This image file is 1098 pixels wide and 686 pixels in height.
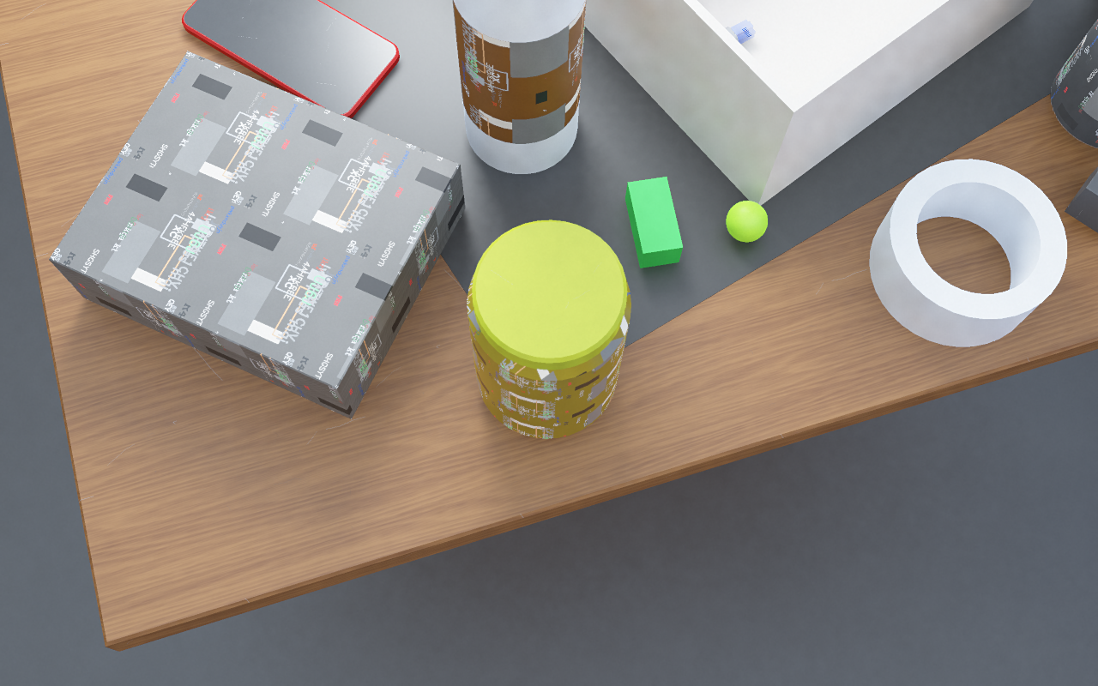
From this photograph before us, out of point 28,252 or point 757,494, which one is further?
point 28,252

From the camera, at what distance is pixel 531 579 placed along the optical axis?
1.348m

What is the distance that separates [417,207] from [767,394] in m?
0.245

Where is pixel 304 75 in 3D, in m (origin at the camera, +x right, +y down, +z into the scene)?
(-0.166, -0.181, 0.811)

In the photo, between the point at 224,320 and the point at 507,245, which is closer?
the point at 507,245

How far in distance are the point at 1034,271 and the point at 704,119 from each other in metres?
0.224

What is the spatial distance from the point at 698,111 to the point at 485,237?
0.528 feet

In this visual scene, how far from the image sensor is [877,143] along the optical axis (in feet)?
2.651

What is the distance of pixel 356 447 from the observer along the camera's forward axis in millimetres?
730

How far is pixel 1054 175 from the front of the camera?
2.632ft

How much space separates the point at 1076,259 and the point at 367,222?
0.458 meters

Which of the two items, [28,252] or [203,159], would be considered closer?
[203,159]

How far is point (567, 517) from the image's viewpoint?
4.504 feet

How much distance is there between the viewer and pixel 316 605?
52.53 inches

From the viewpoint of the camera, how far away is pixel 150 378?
29.28 inches

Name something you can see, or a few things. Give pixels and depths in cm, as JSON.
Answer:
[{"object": "block", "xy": [654, 222], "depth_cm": 76.0}]

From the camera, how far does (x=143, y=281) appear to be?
0.700 metres

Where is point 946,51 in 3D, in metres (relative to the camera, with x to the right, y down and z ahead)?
(0.265, -0.194, 0.796)
